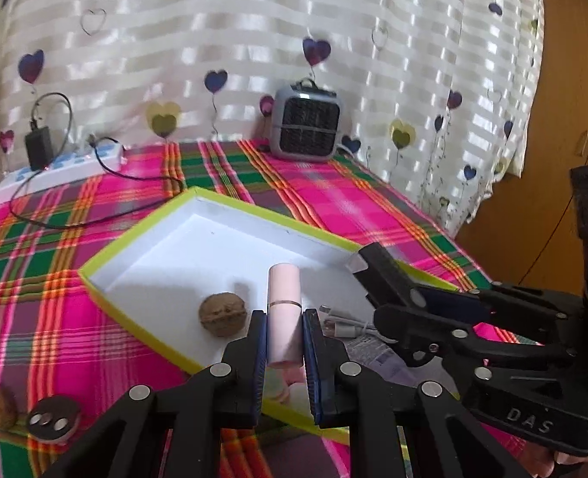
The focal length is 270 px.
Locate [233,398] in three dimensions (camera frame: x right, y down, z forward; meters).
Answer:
(-0.018, 0.048, 0.068)

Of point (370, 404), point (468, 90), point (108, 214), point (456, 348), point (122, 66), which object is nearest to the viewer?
point (370, 404)

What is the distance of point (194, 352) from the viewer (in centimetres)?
15.6

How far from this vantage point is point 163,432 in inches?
2.28

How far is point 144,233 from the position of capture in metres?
0.206

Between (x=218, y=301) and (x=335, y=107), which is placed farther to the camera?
(x=335, y=107)

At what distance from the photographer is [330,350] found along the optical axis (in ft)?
0.289

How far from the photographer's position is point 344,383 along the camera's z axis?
7.2 cm

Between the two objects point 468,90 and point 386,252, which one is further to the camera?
point 468,90

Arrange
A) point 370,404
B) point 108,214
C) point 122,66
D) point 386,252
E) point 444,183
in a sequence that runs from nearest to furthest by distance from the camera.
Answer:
point 370,404, point 386,252, point 108,214, point 122,66, point 444,183

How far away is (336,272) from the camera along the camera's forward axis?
0.242 m

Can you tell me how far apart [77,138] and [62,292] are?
1.135 ft

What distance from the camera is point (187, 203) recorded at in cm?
25.1

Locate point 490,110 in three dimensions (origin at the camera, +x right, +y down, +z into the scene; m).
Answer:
(0.582, -0.384, 0.558)

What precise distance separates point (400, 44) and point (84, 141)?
650 mm

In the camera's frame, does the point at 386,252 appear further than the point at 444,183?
No

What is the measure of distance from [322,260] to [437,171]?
705 millimetres

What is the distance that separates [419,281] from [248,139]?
43.1 cm

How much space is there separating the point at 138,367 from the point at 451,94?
885 mm

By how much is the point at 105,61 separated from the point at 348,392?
52.7 cm

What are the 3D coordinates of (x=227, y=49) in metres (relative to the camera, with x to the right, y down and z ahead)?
(-0.111, -0.330, 0.364)

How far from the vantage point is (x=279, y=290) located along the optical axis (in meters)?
0.123

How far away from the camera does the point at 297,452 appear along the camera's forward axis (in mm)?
117
